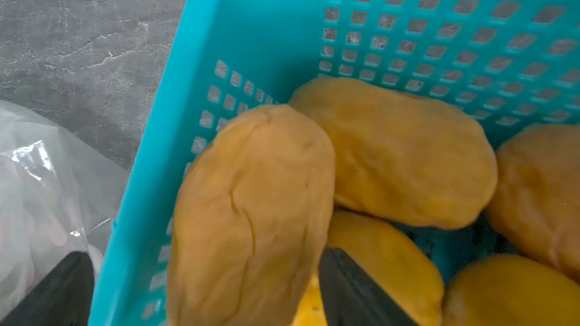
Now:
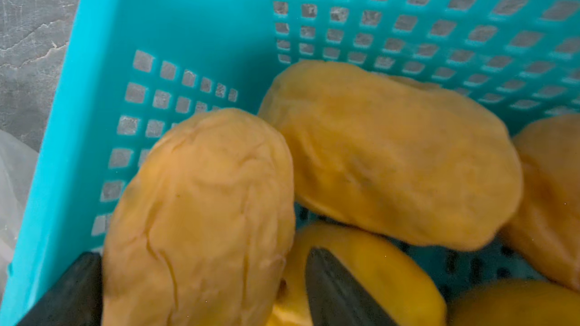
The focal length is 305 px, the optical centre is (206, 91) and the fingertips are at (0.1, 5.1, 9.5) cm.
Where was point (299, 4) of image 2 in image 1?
[347, 31]
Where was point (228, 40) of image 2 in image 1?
[281, 58]
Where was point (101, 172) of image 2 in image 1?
[185, 155]
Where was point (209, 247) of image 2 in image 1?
[280, 211]
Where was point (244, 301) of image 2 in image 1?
[300, 261]
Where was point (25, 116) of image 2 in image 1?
[79, 115]
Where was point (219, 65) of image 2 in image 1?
[268, 78]
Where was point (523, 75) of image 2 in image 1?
[534, 100]
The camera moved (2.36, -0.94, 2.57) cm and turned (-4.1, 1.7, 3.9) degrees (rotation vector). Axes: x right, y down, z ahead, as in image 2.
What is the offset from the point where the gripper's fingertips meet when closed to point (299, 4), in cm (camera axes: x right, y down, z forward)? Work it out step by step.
Same point in image 1: (347, 31)
Lens distortion: small
Corrected for the turn = (347, 31) rotated by (4.1, -1.7, -3.9) degrees = (333, 0)
Parallax in x = 333 - 299 = 34 px
Pixels from centre = 333 - 206 = 127 px
Depth = (focal length × move right - pixels from centre × move ahead) / parallax = (305 × 2.36 - 127 × 2.57) / 34 = (719.8 - 326.39) / 34 = 393.41 / 34 = 11.6 cm
Right of the camera ≈ 3.6 cm
Down from the camera ≈ -3.1 cm
From the fingertips = (right, down, depth) - fingertips = (3.6, -3.1, 11.6) - (0.1, 5.1, 9.5) = (3.5, -8.2, 2.1) cm
Would the fingertips close on that exact spot? no
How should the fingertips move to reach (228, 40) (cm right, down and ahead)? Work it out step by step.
Same point in image 1: (281, 58)
Lens distortion: small
Corrected for the turn = (281, 58) rotated by (4.1, -1.7, -3.9) degrees = (269, 31)
Parallax in x = 269 - 228 = 41 px
Pixels from centre = 269 - 206 = 63 px
Depth = (focal length × move right - pixels from centre × move ahead) / parallax = (305 × 2.36 - 63 × 2.57) / 41 = (719.8 - 161.91) / 41 = 557.89 / 41 = 13.6 cm
Right of the camera ≈ 1.0 cm
Down from the camera ≈ -2.1 cm
From the fingertips = (right, down, depth) - fingertips = (1.0, -2.1, 13.6) - (0.1, 5.1, 9.5) = (0.9, -7.2, 4.1) cm
Would the fingertips close on that exact spot? no
